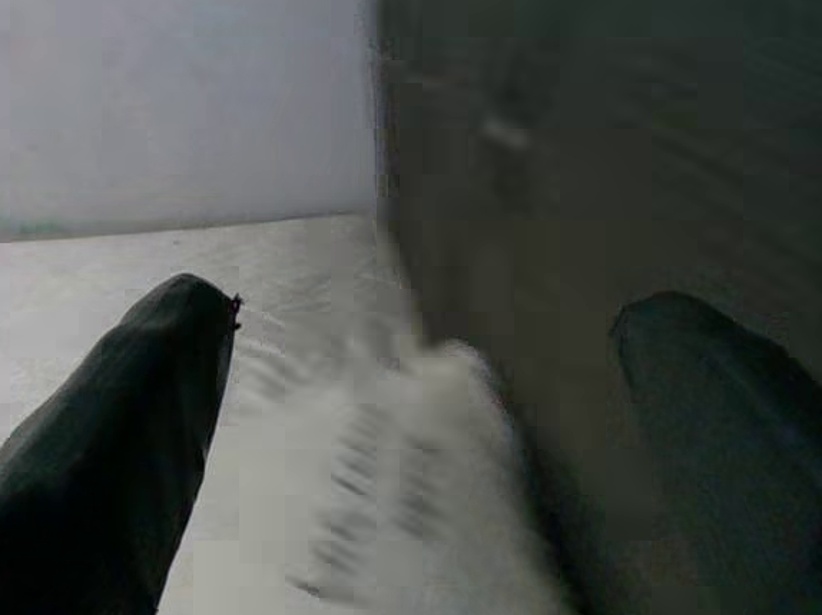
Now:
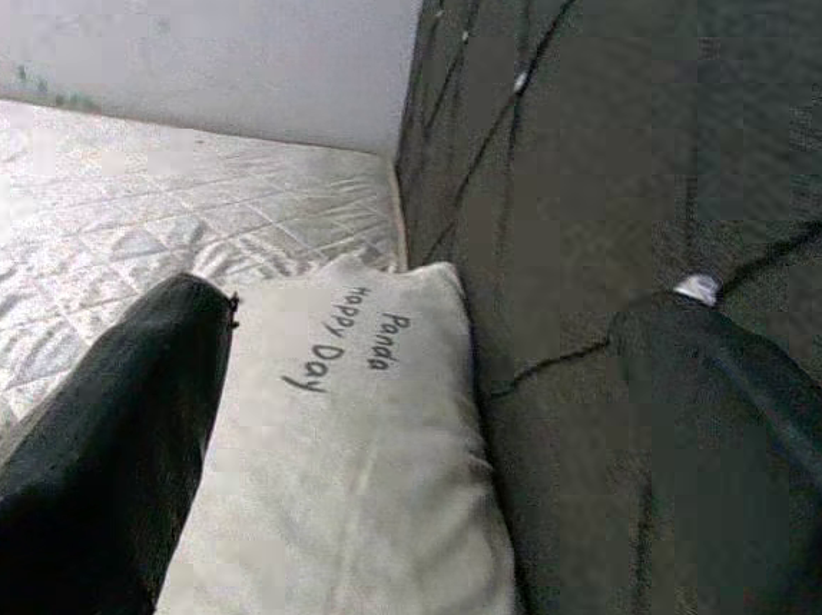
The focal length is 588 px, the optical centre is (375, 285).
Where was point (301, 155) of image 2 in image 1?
[280, 233]
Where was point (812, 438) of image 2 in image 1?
on the gripper
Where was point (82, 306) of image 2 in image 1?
hidden
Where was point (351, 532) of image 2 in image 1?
out of view
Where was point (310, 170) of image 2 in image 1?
[293, 248]
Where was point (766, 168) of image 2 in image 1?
out of view
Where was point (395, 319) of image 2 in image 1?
[413, 437]
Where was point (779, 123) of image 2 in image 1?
out of view
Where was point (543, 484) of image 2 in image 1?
out of view
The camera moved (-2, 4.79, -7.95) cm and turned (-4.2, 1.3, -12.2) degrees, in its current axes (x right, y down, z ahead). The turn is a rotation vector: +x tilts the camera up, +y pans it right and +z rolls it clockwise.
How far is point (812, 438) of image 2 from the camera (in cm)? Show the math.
In image 1: it moves with the camera, so can't triangulate
Estimated depth ≈ 6.2 cm
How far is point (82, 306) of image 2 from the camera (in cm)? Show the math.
In image 1: hidden, so can't triangulate
Estimated depth ≈ 70.8 cm
